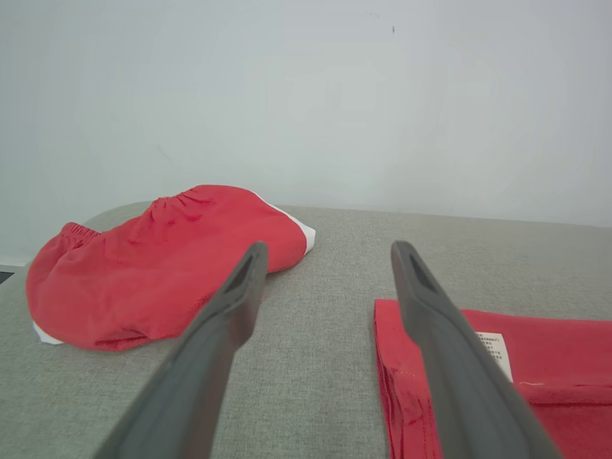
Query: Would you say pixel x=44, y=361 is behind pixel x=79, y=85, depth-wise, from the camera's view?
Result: Nope.
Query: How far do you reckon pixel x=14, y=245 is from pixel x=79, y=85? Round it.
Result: 0.44 meters.
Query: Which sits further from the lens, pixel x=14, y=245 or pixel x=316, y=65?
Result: Pixel x=14, y=245.
